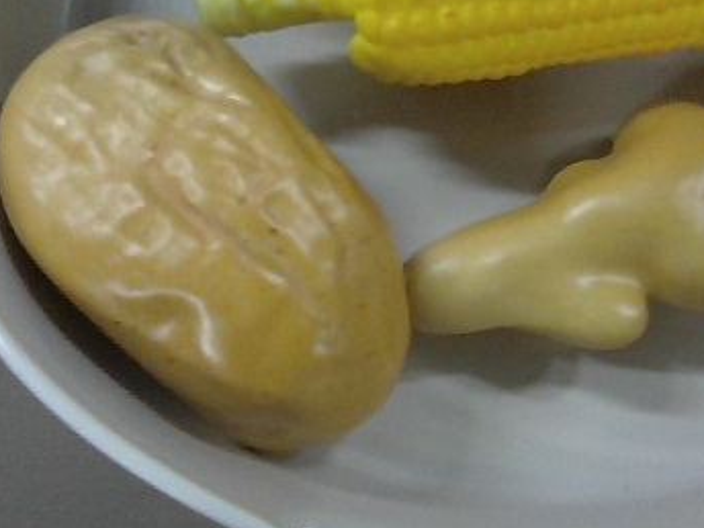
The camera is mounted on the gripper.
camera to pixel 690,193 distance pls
18.4 cm
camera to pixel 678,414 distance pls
20.5 cm
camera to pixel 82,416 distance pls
15.9 cm
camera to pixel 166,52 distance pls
17.7 cm
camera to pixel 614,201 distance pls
18.6 cm
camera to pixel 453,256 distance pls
18.8 cm
